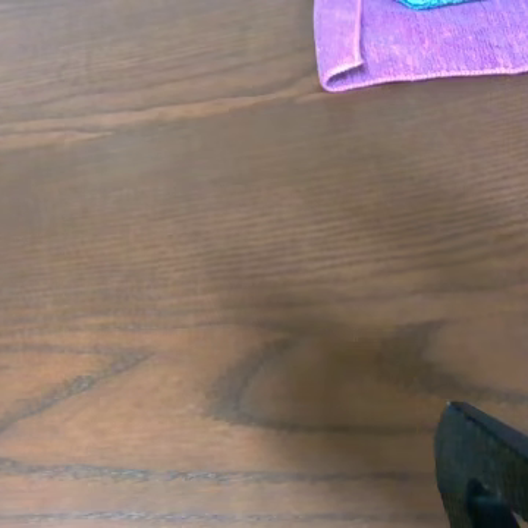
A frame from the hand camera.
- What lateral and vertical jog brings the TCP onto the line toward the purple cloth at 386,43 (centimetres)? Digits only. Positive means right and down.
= [13.5, -7.3]
